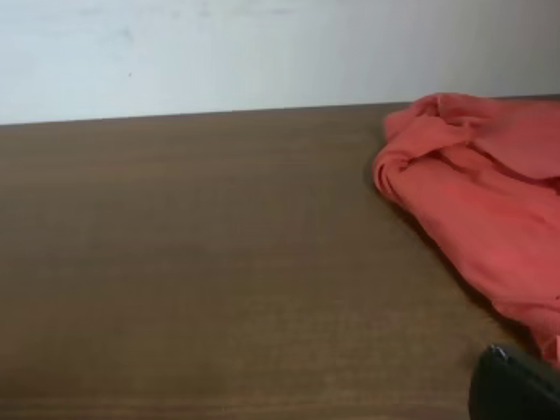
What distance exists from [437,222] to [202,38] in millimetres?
328

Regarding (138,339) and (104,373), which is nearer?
(104,373)

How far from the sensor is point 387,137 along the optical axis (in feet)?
1.73

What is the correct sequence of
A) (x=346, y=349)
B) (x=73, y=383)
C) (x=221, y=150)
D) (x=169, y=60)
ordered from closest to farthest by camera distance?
(x=73, y=383) < (x=346, y=349) < (x=221, y=150) < (x=169, y=60)

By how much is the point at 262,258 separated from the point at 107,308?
0.381 ft

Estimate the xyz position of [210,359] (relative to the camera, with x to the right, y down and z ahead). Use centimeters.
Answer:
(-4.2, 8.9, 31.7)

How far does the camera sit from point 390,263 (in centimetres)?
39.5

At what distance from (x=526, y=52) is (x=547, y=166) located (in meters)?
0.26

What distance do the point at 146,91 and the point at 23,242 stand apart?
0.837ft

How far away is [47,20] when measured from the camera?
1.752 ft

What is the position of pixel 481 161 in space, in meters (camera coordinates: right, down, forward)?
(0.171, -0.042, 0.468)

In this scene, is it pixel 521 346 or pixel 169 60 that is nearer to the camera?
pixel 521 346

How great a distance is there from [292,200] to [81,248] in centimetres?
18.1

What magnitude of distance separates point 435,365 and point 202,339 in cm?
13.8

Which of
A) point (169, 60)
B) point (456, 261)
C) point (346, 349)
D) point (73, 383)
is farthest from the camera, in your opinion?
point (169, 60)

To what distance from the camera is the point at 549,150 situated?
458 mm

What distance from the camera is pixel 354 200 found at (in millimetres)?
465

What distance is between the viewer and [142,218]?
17.25 inches

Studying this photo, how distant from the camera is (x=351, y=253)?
1.324ft

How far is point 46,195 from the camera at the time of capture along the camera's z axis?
465 millimetres

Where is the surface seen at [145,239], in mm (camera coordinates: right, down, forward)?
(-108, 23, 414)

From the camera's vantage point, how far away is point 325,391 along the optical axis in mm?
300

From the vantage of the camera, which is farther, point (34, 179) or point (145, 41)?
point (145, 41)
